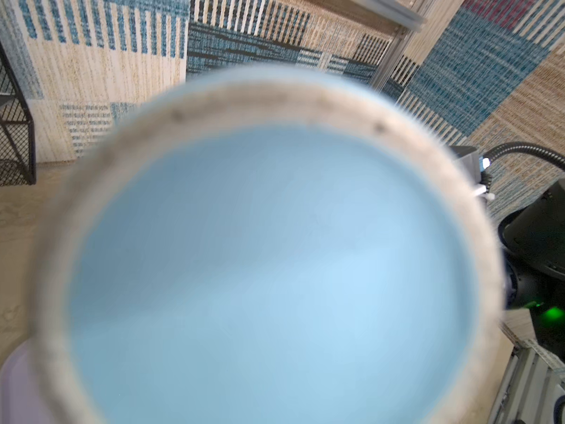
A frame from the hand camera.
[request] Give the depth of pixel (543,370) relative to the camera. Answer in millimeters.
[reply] 539
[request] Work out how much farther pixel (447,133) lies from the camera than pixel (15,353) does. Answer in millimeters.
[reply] 347
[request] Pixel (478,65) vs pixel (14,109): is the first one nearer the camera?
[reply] No
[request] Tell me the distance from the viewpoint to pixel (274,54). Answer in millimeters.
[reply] 518
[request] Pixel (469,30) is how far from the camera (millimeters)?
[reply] 537
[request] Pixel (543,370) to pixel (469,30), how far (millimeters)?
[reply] 740
